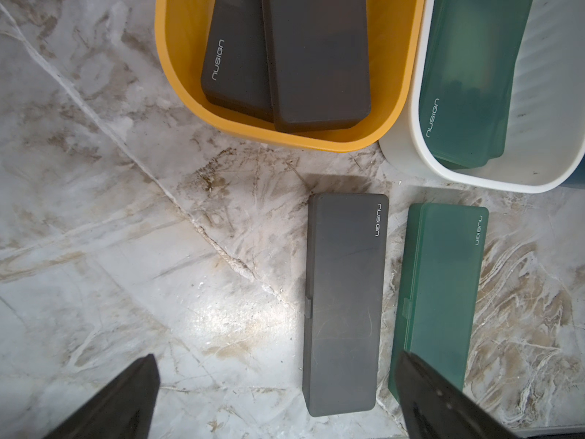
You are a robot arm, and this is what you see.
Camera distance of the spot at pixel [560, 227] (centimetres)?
30.5 cm.
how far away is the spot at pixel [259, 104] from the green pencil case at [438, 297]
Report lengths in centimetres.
23.1 cm.
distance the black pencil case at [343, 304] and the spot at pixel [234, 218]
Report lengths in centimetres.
12.1 cm.
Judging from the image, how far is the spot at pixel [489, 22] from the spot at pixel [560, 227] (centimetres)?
24.2 cm.
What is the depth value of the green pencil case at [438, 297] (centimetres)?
24.4 cm.
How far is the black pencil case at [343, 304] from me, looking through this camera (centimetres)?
22.1 cm.
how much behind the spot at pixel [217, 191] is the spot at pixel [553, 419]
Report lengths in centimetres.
12.1 cm.
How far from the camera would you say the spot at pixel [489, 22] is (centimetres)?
19.9 cm.
